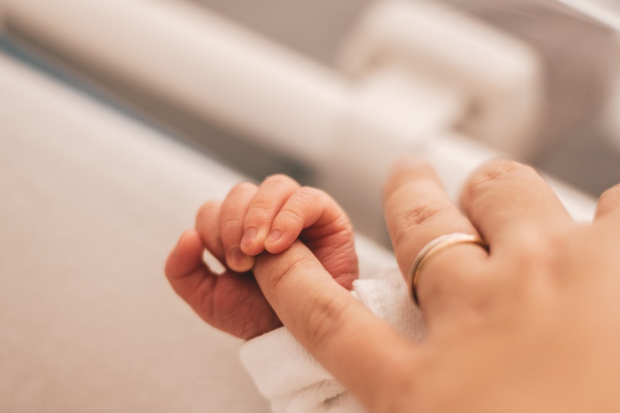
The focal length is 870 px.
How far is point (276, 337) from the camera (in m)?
0.212
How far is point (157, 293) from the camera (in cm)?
26.1
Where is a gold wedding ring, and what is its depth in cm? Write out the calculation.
Position in the image: (435, 249)
Endpoints: (407, 280), (467, 233)
Size in pixels = √((467 - 407)² + (280 - 233)²) = 76 px
Physical size ≈ 1.7 cm
Depth = focal length · physical size / size in pixels = 870 · 1.7 / 76 = 19.5 cm
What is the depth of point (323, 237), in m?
0.232
